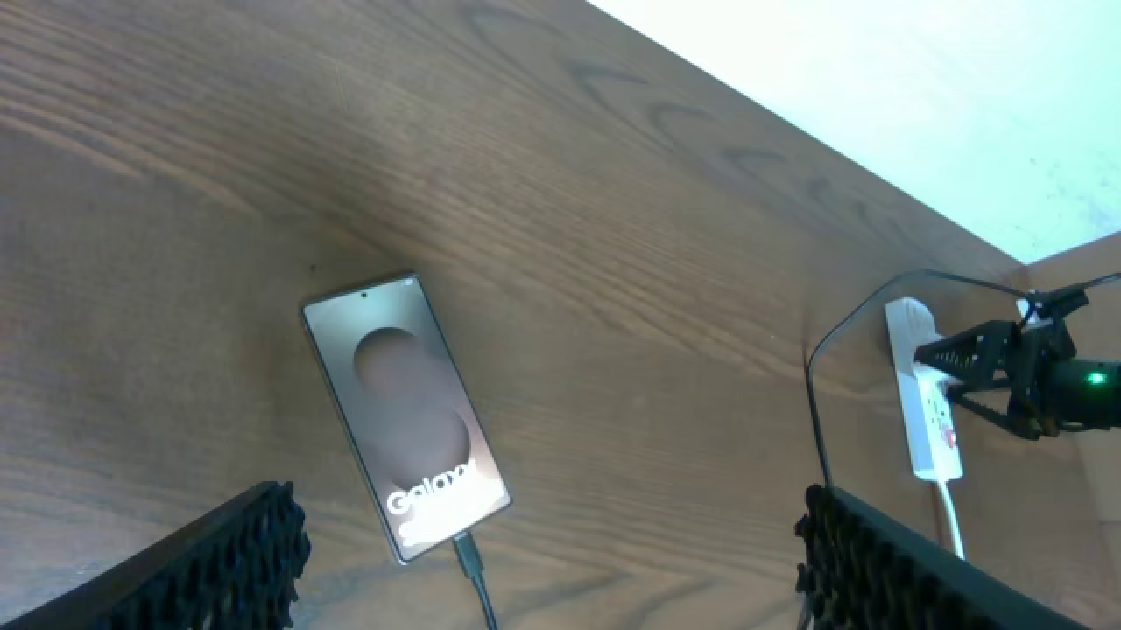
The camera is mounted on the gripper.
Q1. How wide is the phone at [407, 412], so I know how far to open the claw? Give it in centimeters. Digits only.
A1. 7.3

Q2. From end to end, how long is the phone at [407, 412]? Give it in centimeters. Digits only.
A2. 15.9

